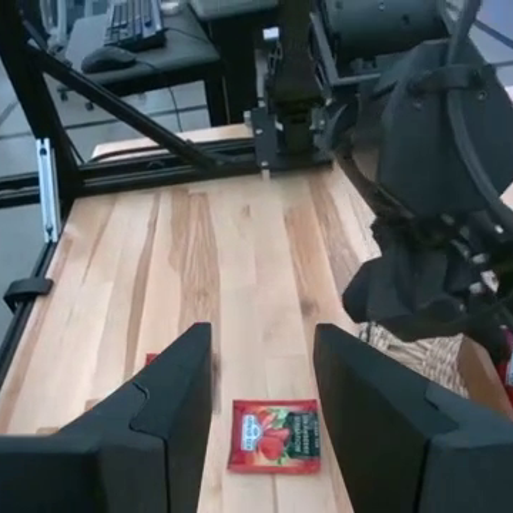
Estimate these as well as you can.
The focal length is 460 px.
What's the straight-line gap from fingertip to the red sachet @ (272, 425)?

0.318 m

